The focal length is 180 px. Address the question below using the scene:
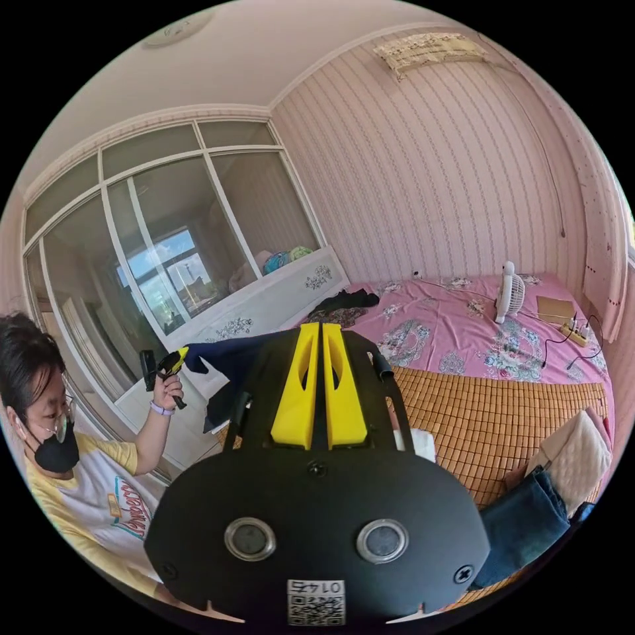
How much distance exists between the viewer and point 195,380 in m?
1.017

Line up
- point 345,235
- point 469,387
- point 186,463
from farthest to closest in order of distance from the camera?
point 345,235 → point 186,463 → point 469,387

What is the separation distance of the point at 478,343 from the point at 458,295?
0.477 metres

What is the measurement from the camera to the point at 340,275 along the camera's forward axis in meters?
1.829

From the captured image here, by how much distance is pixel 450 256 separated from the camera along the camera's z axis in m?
1.169

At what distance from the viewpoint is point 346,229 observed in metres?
1.601

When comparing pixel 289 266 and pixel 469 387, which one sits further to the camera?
pixel 289 266

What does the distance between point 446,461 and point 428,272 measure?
4.594 feet

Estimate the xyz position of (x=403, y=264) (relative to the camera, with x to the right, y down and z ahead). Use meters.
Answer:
(0.737, -0.510, 1.466)

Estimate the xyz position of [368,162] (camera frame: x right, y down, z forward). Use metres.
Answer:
(0.397, -1.286, 1.114)

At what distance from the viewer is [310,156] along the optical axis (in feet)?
4.332

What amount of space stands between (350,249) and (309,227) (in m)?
0.473

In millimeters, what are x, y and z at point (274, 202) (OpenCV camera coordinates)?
(-481, -1299, 1702)

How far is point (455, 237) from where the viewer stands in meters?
1.070

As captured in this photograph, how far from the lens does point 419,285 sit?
4.262ft

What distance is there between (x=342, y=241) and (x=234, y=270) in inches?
41.00

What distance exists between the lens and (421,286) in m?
1.275

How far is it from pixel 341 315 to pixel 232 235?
1042mm

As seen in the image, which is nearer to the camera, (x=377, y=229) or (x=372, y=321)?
(x=372, y=321)

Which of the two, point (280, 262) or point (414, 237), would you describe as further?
point (280, 262)

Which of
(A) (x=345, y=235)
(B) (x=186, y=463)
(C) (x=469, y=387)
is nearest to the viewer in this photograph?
(C) (x=469, y=387)

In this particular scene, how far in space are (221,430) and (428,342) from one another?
1114mm

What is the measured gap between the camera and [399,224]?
1.296 m
